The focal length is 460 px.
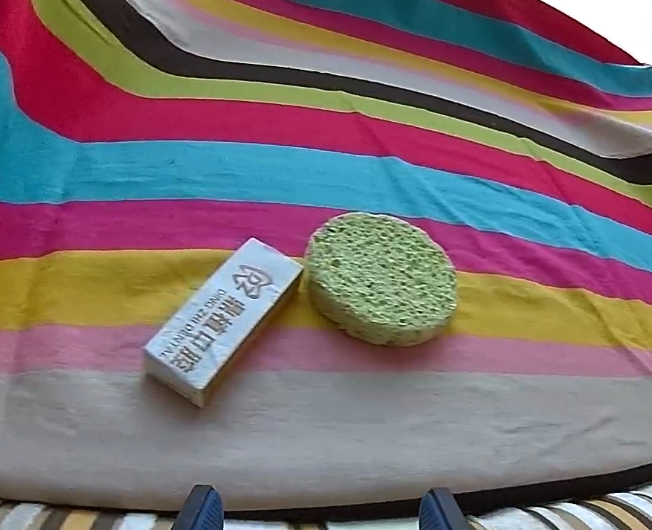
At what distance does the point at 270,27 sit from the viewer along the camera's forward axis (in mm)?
464

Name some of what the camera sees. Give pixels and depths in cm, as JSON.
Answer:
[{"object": "small white box", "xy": [223, 323], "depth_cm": 17.9}, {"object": "green round sponge", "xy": [383, 280], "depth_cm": 21.9}]

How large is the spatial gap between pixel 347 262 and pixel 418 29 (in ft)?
1.563

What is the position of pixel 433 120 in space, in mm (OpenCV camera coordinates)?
(97, -136, 402)

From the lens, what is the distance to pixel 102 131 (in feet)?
0.918

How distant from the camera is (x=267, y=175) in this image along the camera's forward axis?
28.0 cm

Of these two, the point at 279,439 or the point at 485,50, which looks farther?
the point at 485,50

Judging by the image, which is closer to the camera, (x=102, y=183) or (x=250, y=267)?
(x=250, y=267)

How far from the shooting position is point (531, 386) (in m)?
0.218

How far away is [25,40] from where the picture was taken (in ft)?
0.713

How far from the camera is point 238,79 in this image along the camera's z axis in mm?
371

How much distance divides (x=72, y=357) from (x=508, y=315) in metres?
0.225

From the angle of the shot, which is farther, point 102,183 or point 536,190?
point 536,190

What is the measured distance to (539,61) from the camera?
1.896 feet

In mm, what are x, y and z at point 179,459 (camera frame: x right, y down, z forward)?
(-55, 70, 152)

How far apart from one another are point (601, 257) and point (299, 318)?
26.8 cm

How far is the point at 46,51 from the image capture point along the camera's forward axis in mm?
245

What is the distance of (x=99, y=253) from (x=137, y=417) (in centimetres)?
9.1
